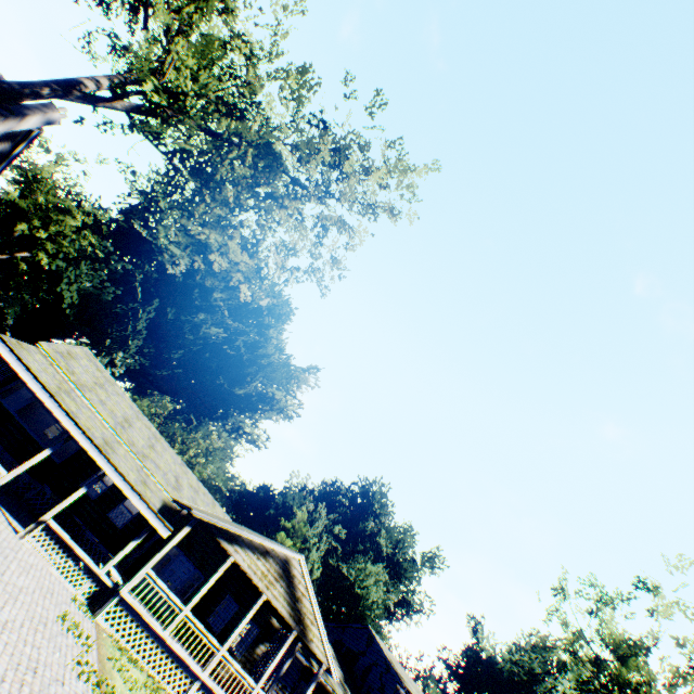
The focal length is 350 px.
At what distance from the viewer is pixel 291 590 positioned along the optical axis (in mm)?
17109

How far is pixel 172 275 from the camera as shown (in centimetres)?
4372

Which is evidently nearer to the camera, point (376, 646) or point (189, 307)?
point (376, 646)

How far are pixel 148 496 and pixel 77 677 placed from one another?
23.3 feet

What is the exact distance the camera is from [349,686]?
88.1ft

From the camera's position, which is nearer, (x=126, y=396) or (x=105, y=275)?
(x=126, y=396)

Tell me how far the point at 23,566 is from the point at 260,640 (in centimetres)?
1490

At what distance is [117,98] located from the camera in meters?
11.5

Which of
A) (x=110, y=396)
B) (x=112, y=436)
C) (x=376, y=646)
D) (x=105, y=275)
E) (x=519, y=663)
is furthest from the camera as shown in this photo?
(x=519, y=663)

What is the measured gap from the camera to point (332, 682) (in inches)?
940

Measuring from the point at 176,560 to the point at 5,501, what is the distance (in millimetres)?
7829

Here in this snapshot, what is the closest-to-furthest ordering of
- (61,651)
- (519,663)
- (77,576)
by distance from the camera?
(61,651), (77,576), (519,663)

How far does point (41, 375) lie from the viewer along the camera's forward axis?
45.6ft

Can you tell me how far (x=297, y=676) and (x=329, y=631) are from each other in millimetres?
13742

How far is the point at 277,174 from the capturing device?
12562 millimetres

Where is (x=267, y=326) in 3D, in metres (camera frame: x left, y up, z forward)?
(11.37, 2.86, 49.50)

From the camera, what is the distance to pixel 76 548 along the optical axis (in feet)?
43.1

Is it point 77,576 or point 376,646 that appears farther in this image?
point 376,646

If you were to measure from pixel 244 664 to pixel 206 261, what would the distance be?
4013cm

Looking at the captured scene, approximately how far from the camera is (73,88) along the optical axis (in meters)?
11.3

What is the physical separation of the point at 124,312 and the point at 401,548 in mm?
50974

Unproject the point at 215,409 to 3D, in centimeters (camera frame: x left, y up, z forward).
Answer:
(2067, -978, 5444)

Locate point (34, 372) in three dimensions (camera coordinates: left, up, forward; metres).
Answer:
(11.98, -0.98, 13.29)
